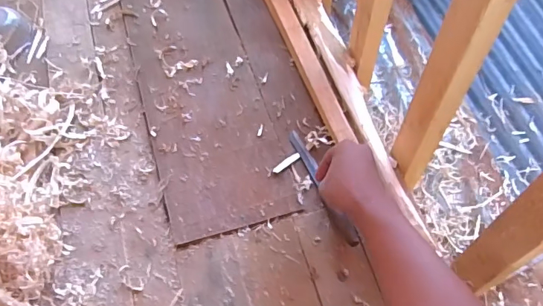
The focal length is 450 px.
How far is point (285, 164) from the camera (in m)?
0.687
